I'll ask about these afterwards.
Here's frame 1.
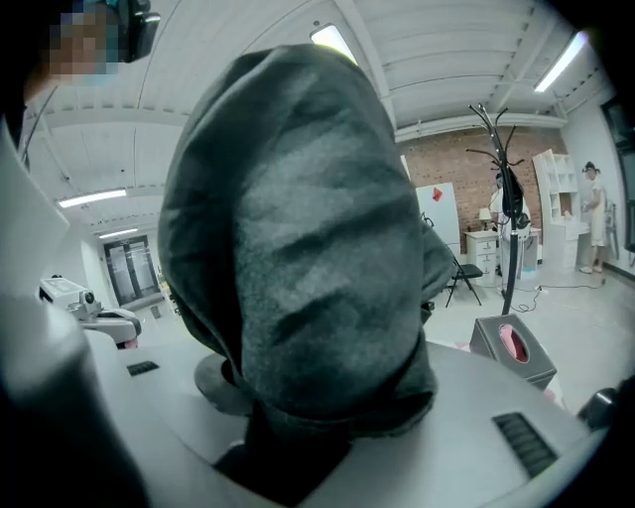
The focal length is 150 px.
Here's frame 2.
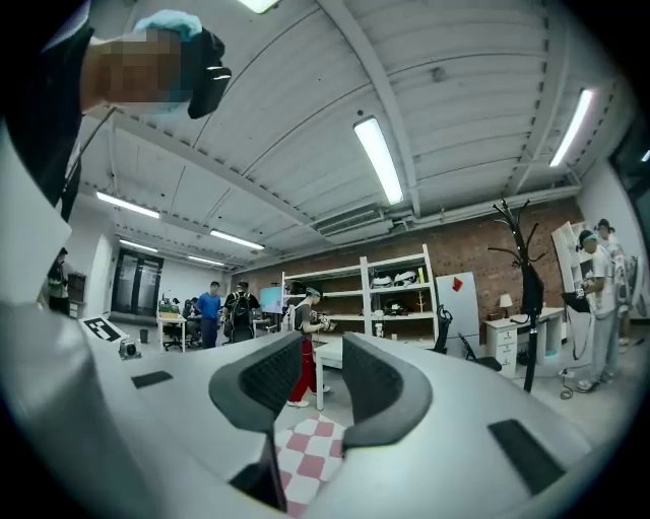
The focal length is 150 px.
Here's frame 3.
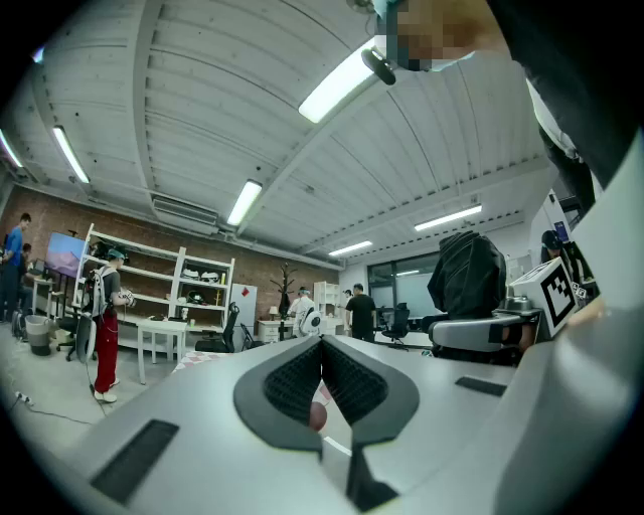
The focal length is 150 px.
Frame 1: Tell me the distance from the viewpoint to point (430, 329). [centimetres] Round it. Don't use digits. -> One hundred twenty-seven centimetres
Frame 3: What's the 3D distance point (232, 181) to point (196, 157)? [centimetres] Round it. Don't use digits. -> Sixty-five centimetres
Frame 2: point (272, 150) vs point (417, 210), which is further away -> Point (417, 210)
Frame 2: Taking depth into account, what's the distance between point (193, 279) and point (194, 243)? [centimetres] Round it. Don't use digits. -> One hundred ninety-four centimetres
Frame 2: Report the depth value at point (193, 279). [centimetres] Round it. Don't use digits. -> Four hundred ninety-five centimetres
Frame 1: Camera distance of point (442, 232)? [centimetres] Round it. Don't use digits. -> One hundred seventy-six centimetres
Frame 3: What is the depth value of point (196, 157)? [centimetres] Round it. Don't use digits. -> One hundred fifty centimetres
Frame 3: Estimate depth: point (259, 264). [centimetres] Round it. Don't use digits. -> Three hundred eighty-nine centimetres
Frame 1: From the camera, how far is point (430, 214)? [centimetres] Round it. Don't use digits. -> One hundred seventy-nine centimetres
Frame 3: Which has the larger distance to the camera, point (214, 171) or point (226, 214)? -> Point (226, 214)
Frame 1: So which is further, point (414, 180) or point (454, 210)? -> Point (414, 180)
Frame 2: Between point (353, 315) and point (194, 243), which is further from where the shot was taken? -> Point (194, 243)
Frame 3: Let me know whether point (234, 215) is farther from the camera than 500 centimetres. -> No
